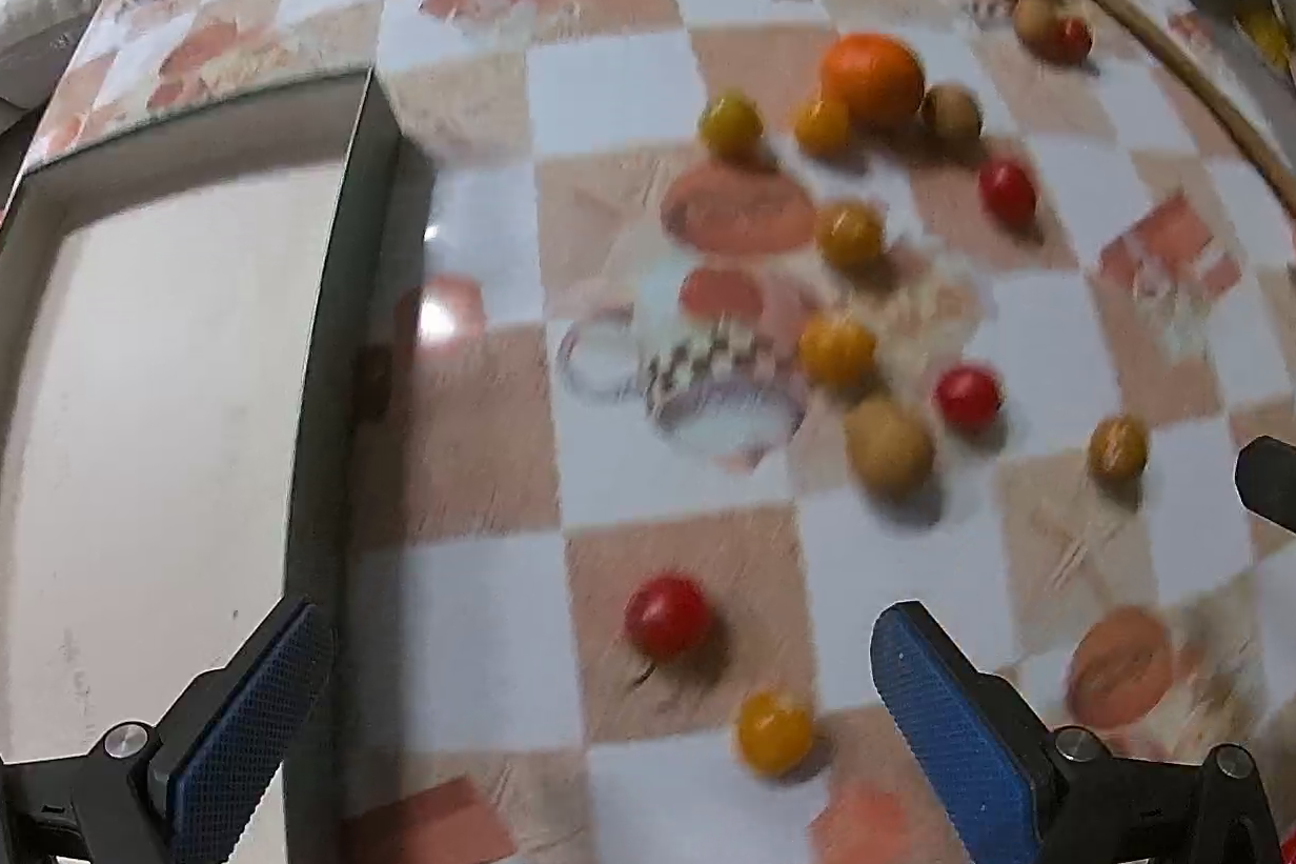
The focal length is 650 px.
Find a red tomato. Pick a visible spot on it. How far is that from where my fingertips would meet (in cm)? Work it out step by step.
Where the fingertips would meet: at (596, 584), depth ≈ 13.1 cm
Red tomato: at (670, 616), depth ≈ 15.4 cm
Ahead = object depth - fingertip depth = 15.4 - 13.1 = 2.3 cm
Right of the fingertips ≈ 1.8 cm
Down from the fingertips ≈ 1.4 cm
Straight-line distance = √(ahead² + right² + down²) = √(2.3² + 1.8² + 1.4²) = 3.2 cm
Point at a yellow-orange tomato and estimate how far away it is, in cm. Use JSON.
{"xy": [775, 725], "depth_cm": 14.6}
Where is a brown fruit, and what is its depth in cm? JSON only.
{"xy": [892, 449], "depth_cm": 15.6}
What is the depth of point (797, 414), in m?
0.183
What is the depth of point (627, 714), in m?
0.164
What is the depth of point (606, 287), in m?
0.199
